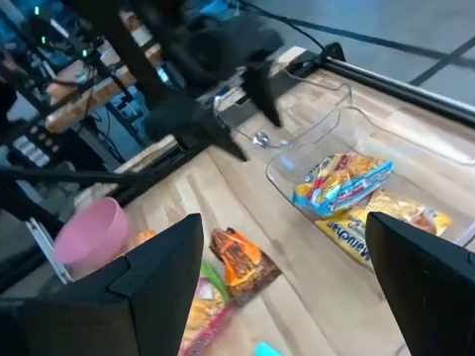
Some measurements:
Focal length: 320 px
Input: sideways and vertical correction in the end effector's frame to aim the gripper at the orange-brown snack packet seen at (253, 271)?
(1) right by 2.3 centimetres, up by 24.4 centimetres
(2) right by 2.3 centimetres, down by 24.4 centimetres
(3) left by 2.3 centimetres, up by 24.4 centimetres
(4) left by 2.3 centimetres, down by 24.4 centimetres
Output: 4
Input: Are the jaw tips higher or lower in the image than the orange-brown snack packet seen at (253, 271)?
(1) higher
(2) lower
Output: 1
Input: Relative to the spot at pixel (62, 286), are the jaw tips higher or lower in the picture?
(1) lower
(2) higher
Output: 2
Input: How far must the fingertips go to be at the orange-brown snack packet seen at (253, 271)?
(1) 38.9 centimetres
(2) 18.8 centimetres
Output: 1
